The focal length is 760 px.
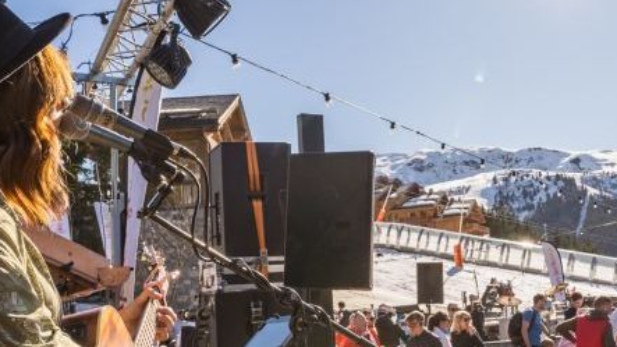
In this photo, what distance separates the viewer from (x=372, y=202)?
515 centimetres

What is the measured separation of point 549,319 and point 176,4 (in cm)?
1526

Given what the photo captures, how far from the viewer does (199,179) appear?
3.02 m

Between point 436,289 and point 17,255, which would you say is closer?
point 17,255

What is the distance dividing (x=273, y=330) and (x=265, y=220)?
4934 mm

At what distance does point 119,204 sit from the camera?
13345 mm

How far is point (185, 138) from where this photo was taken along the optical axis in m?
29.4

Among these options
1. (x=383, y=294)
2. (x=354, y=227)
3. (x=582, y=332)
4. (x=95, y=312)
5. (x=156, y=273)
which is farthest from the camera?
(x=383, y=294)

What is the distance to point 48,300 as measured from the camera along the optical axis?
1.60 meters

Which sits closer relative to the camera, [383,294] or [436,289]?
[436,289]

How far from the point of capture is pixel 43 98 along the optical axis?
175 cm

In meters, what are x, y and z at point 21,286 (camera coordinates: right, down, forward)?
(-0.51, 0.20, 1.46)

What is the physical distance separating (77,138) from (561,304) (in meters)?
22.9

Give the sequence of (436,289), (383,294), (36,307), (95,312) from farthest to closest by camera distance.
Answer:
(383,294) > (436,289) > (95,312) > (36,307)

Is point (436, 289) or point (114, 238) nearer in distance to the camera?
point (114, 238)

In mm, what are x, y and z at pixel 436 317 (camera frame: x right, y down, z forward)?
(2102, 2345, 12200)

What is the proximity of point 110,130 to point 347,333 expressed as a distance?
1.33m

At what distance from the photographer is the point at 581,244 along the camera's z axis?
74504mm

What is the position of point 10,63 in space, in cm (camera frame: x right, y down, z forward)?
(-60, -22, 165)

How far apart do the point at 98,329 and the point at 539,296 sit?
18.7 metres

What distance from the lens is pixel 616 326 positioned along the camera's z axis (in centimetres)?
1299

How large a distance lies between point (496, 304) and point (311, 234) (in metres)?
22.2

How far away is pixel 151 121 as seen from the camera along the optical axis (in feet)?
39.5
